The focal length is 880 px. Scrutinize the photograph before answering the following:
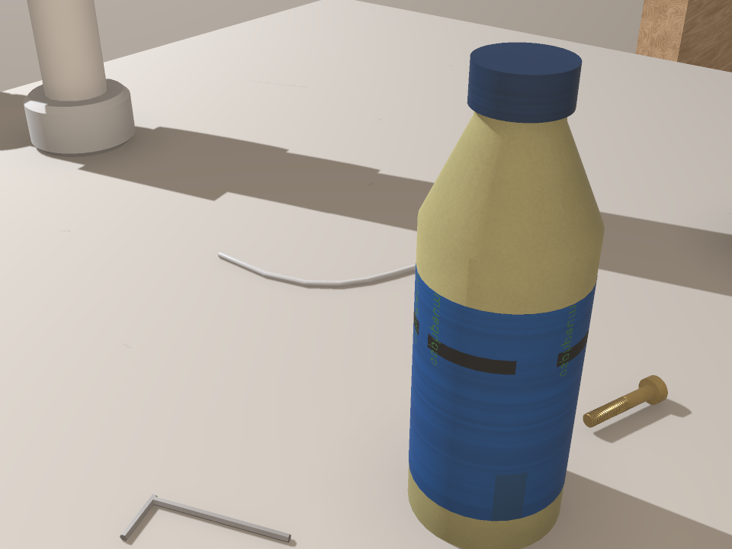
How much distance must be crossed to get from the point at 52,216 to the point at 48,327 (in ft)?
0.392

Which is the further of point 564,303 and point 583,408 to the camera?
point 583,408

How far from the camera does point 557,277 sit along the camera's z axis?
243mm

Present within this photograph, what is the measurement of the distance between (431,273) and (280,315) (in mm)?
177

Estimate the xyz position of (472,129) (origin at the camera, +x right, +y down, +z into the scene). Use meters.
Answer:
(0.030, -0.041, 0.244)

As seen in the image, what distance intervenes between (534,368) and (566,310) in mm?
20

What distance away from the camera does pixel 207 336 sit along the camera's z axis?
0.405m

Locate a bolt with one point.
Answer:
(645, 393)

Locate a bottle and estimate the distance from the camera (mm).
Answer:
(502, 306), 246 mm

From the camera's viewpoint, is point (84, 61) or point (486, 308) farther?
point (84, 61)

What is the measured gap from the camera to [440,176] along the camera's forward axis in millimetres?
256

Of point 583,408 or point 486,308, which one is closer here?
point 486,308

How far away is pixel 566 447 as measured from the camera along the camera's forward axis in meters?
0.287

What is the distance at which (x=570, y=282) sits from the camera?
246 mm

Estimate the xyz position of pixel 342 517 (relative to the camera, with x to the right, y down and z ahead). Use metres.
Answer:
(-0.008, 0.086, 0.309)

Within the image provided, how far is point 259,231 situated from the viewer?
0.495 metres

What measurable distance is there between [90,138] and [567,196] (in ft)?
1.376

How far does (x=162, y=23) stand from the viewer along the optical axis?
3.242 meters

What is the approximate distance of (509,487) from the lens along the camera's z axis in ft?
0.920
